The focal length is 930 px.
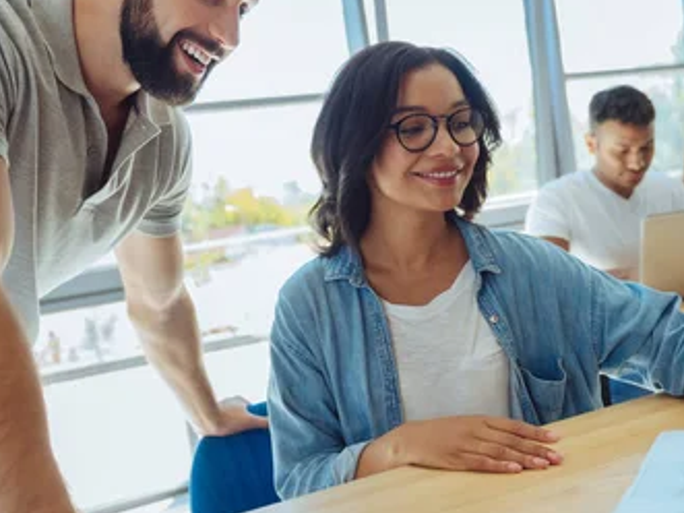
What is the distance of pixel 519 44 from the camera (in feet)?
15.3

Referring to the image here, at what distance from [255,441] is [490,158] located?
2.37ft

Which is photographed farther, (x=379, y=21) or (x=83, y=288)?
(x=379, y=21)

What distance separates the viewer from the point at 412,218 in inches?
65.8

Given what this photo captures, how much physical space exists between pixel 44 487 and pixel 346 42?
3.49m

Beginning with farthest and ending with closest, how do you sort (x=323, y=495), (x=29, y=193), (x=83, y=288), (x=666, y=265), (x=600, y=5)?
(x=600, y=5) > (x=83, y=288) > (x=666, y=265) > (x=29, y=193) > (x=323, y=495)

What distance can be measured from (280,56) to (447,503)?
3.20m

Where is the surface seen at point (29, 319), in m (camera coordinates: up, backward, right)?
(-0.11, -1.61, -0.53)

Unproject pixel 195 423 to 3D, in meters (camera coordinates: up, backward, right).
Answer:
(-0.37, -2.08, -0.33)

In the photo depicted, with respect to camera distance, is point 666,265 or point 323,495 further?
point 666,265

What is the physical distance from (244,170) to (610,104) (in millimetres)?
1569

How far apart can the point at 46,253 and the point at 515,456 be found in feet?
2.98

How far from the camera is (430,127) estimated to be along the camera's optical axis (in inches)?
65.4

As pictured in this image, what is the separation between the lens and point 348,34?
415cm

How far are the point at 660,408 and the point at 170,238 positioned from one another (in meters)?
1.21

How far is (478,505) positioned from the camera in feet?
3.39

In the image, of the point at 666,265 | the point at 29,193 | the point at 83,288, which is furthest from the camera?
the point at 83,288

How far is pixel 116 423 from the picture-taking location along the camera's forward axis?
3.74 m

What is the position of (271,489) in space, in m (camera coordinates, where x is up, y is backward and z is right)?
(-0.40, -1.57, -0.12)

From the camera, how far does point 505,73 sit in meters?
4.63

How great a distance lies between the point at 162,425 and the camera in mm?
3827

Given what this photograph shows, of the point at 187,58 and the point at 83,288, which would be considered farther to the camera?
the point at 83,288

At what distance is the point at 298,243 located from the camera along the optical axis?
4.08 metres
